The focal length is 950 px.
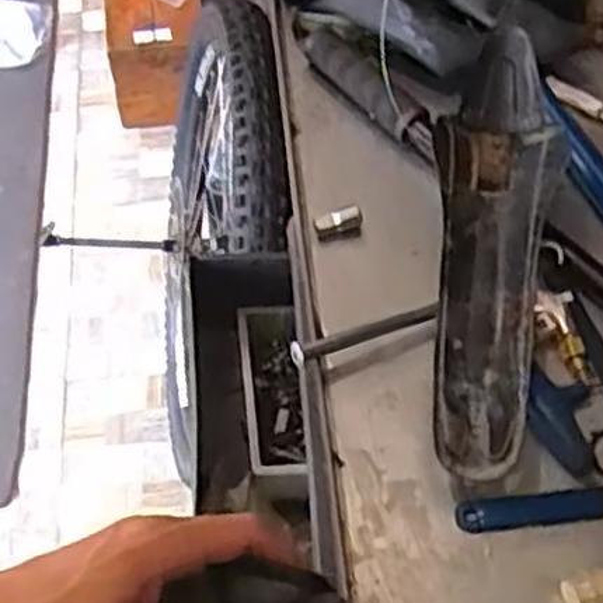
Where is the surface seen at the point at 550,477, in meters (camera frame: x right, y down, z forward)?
(0.166, 0.118, 0.629)

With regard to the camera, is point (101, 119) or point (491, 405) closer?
point (491, 405)

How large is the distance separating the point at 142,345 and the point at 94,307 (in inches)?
5.20

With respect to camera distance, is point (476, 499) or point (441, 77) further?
point (441, 77)

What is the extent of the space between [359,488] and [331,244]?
20.8 cm

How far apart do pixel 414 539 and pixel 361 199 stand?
0.925 feet

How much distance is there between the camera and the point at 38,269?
5.580 ft

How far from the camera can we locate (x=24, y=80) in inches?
79.00

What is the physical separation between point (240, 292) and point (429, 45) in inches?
11.36

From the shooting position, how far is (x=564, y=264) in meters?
0.702

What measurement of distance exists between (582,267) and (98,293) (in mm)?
1201

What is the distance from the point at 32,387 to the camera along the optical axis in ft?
5.324

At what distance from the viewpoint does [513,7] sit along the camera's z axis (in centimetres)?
81.6

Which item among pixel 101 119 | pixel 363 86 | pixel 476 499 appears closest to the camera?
pixel 476 499

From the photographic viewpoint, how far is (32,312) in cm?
168.2

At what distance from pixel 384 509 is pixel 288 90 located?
0.398 meters

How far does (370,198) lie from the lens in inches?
29.98

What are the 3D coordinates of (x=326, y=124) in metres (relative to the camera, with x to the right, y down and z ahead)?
(0.021, -0.152, 0.815)

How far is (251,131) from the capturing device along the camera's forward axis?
1064 mm

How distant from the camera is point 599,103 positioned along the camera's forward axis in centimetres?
80.5

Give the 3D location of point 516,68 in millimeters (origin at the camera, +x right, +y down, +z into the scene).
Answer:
(168, -182, 745)

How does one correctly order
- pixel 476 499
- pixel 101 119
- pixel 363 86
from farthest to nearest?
pixel 101 119 > pixel 363 86 > pixel 476 499
